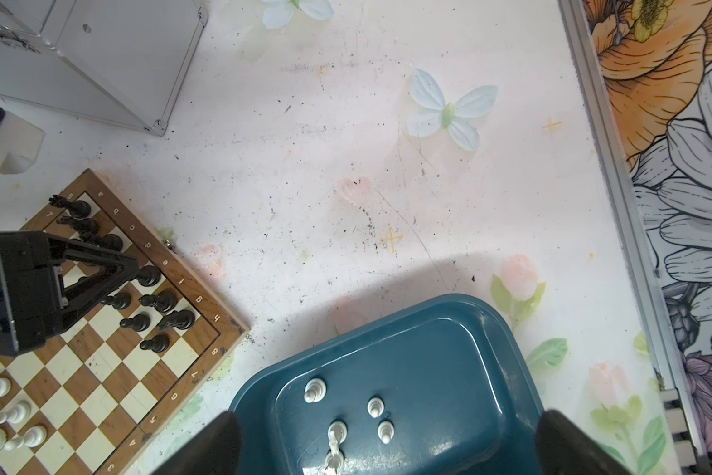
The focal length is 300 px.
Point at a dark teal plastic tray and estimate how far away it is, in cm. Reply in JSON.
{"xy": [438, 359], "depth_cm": 30.8}
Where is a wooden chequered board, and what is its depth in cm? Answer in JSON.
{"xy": [103, 391], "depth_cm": 28.5}
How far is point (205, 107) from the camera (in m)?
0.355
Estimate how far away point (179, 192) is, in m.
0.336
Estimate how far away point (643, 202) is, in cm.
38.9
